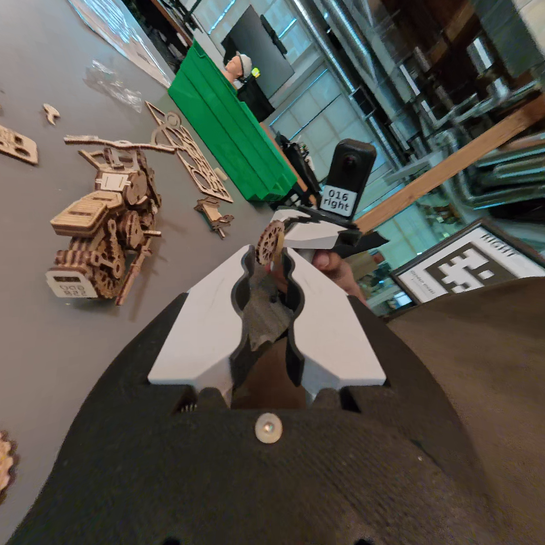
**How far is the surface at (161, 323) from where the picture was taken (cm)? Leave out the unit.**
8.1

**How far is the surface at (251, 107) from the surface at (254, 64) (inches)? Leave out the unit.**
121.6

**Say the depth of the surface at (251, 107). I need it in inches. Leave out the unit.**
114.5

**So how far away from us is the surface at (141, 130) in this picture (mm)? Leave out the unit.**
283

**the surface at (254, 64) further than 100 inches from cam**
Yes.

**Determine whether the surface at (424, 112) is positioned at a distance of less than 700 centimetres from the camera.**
Yes.

